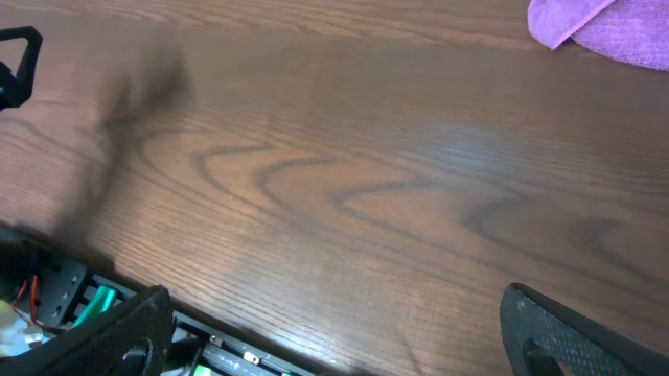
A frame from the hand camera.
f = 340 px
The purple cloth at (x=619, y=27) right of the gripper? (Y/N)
Y
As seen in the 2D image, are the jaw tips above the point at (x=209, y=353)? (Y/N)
Y
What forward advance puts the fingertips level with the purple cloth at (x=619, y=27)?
12 in
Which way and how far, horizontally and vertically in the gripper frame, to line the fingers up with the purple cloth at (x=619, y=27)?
11 in right / 3 in up
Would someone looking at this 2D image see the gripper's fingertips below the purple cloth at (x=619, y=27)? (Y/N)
Y
